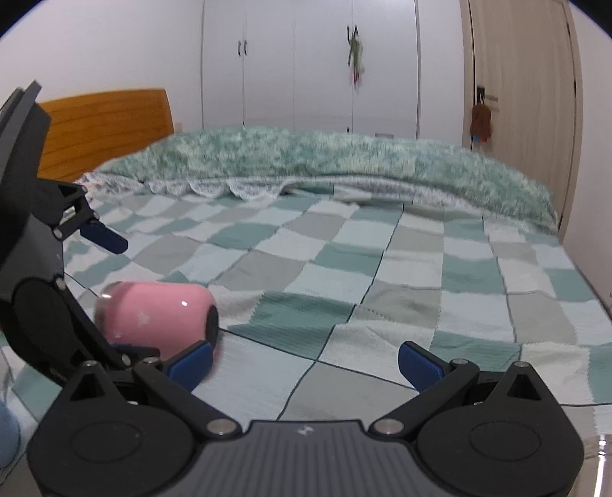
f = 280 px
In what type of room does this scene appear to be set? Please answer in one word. Bedroom
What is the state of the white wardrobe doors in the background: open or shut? Shut
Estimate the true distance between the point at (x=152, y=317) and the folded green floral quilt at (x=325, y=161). 0.651 m
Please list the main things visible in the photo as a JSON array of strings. ["patchwork bedspread", "green patterned quilt", "wooden headboard", "white wardrobe", "door", "pink rounded object", "black gripper with blue pads"]
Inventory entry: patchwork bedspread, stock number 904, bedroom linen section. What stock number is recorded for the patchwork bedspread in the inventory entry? 904
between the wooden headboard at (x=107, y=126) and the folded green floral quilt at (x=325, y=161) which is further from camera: the wooden headboard
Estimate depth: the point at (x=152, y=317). 0.214 m
